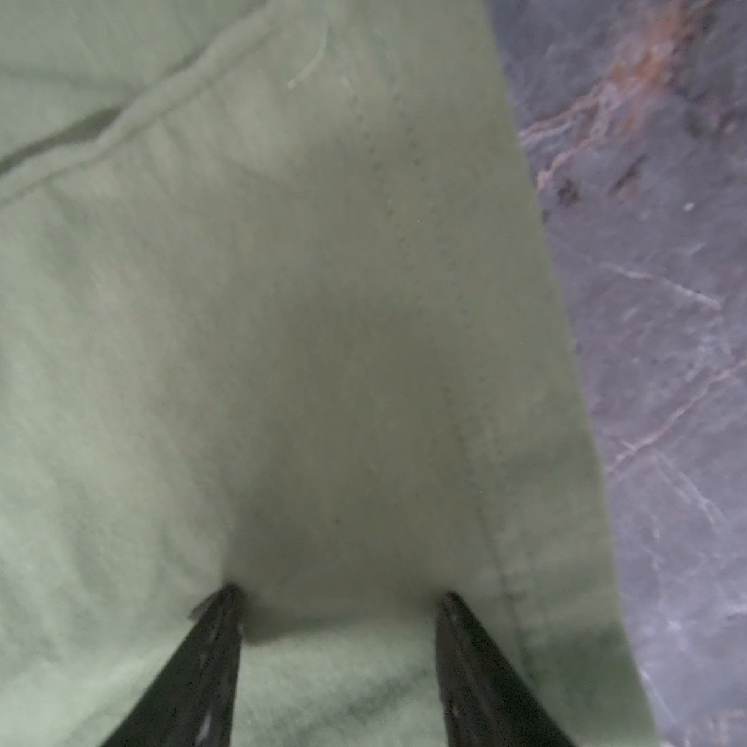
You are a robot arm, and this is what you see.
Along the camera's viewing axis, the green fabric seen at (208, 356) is 3 inches out.
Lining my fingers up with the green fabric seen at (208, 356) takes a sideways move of 1 inch to the left.
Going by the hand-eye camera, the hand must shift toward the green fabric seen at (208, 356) up.
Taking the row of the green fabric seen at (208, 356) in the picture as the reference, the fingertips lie below it.
